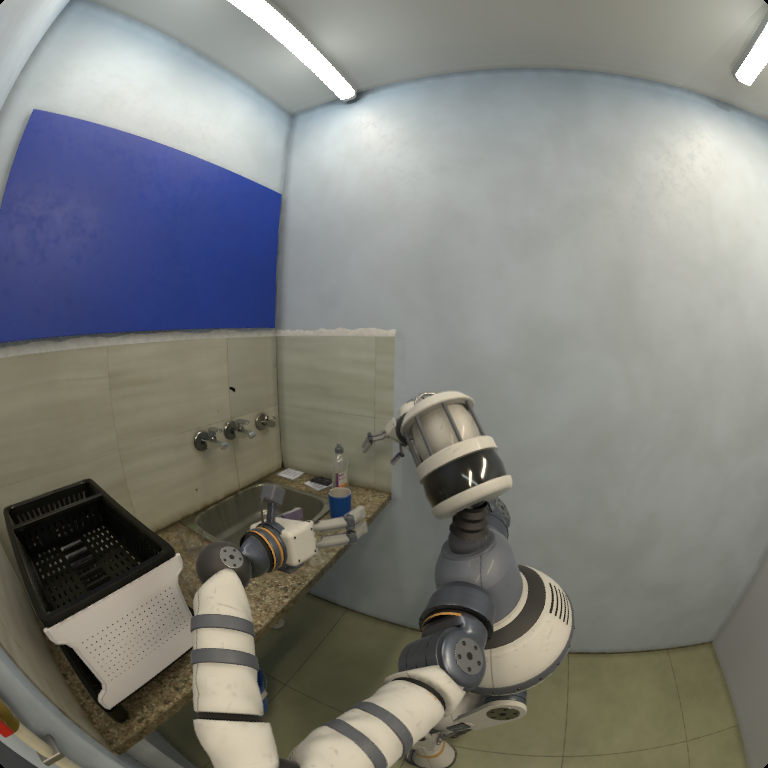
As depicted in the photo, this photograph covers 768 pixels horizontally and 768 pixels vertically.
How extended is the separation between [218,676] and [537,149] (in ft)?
4.786

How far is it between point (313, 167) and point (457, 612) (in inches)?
62.54

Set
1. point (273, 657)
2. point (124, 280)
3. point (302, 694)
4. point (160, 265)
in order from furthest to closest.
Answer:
point (273, 657) > point (302, 694) > point (160, 265) > point (124, 280)

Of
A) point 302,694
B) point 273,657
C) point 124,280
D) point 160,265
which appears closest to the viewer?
point 124,280

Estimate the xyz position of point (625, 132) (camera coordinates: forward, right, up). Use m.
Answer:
(0.697, 0.884, 0.920)

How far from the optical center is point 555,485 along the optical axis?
1006mm

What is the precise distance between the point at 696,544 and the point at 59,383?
2.223m

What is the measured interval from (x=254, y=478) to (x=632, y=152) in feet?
6.544

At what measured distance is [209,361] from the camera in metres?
1.049

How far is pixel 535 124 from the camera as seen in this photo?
833 mm

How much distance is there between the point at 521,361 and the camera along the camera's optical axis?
3.305ft

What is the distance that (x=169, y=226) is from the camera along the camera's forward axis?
0.795m

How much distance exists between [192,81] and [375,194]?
2.921ft

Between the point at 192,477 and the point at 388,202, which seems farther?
the point at 388,202

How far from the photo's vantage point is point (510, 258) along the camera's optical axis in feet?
3.184

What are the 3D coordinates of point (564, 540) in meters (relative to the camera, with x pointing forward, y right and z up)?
(1.008, 0.687, -0.595)

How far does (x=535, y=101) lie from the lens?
2.646 ft

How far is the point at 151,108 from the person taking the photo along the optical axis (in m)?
0.587

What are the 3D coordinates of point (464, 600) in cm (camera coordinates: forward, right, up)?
(40.1, 12.0, -32.2)

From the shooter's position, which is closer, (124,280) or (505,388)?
(124,280)

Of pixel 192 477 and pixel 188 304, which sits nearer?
pixel 188 304

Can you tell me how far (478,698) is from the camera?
52.0 cm

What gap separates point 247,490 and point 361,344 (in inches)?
30.10
